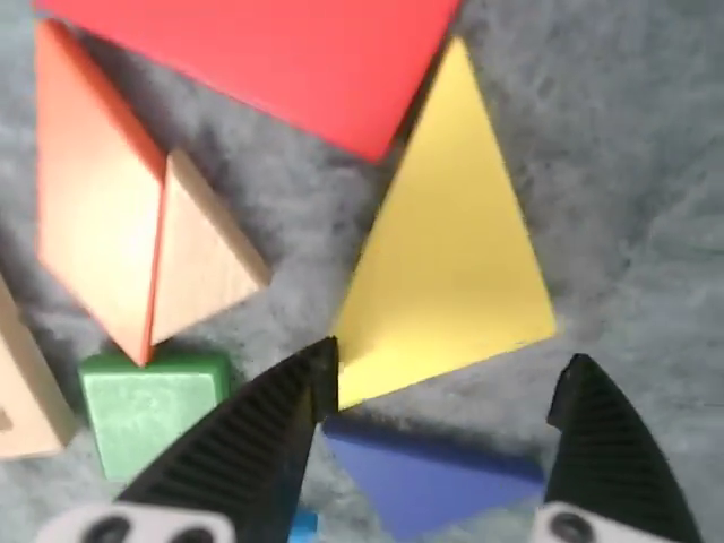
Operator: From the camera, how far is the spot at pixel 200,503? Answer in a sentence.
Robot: Measured from the camera, the spot at pixel 200,503 is 0.077 meters away.
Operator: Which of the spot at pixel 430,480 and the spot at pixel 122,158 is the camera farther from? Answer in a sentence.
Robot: Of the two, the spot at pixel 430,480 and the spot at pixel 122,158, the farther is the spot at pixel 430,480.
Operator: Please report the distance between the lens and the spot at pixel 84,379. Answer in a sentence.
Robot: The distance between the lens and the spot at pixel 84,379 is 0.125 meters.
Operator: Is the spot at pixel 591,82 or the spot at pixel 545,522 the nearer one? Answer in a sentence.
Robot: Of the spot at pixel 591,82 and the spot at pixel 545,522, the shallower in depth is the spot at pixel 545,522.
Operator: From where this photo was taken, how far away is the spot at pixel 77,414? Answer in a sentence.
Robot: From the lens, the spot at pixel 77,414 is about 0.142 meters away.
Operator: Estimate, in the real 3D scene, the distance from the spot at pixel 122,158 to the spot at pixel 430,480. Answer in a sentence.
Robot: The direct distance between the spot at pixel 122,158 and the spot at pixel 430,480 works out to 0.109 meters.
